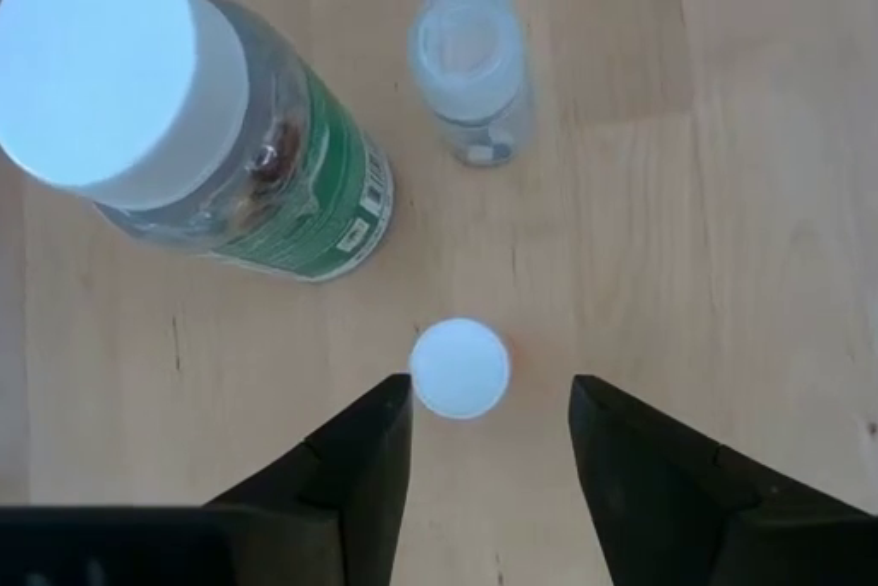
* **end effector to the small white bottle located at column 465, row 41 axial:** 6.9 cm
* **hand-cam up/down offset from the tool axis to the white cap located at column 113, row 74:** 6.3 cm up
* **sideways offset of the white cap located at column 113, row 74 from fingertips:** 7.2 cm left
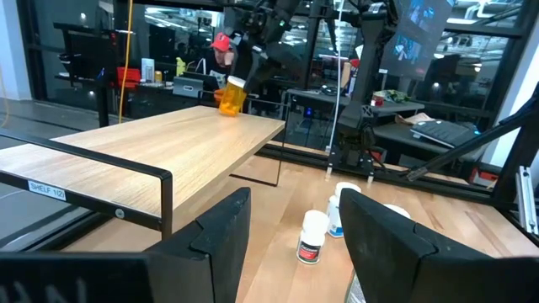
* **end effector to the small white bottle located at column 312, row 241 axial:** 20.9 cm
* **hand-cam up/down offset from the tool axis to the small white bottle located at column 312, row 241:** 18.0 cm down
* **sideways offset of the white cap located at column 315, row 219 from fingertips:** 4.7 cm right
